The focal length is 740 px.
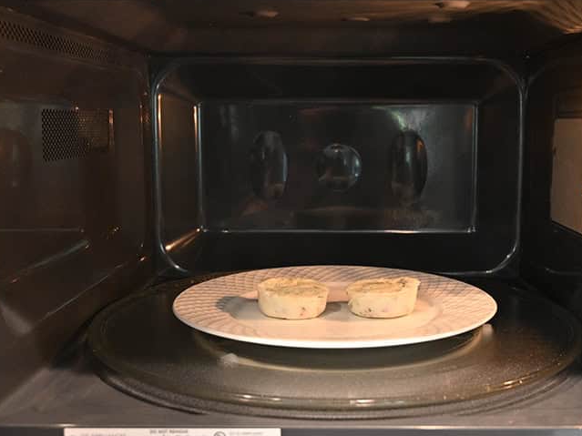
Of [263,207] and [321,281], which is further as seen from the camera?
[263,207]

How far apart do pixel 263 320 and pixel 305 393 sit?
180 mm

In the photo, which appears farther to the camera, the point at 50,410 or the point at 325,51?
the point at 325,51

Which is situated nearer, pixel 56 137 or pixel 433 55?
pixel 56 137

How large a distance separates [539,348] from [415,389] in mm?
190

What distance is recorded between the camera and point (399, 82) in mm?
1185

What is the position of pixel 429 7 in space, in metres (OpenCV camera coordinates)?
(0.14, -0.21, 0.75)

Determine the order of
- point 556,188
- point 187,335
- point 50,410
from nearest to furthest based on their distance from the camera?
point 50,410
point 187,335
point 556,188

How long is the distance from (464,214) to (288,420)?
683 millimetres

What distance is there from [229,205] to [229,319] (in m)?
0.42

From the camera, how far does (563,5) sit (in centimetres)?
68

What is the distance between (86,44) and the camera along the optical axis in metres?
0.93

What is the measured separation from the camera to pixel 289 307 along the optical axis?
2.81 ft

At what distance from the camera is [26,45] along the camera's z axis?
2.49 feet

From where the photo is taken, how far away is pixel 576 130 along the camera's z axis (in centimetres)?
96

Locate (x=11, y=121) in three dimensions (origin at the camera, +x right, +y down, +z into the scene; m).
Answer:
(-0.27, -0.09, 0.74)

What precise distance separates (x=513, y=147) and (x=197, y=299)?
57 cm

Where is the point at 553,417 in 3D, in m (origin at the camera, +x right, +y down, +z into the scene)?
(0.23, 0.18, 0.65)

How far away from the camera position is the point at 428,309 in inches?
34.7

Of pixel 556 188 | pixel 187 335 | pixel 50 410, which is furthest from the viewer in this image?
pixel 556 188

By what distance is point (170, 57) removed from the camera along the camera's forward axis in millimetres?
1177

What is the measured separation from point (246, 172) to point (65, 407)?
2.02 feet

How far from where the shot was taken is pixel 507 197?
119cm
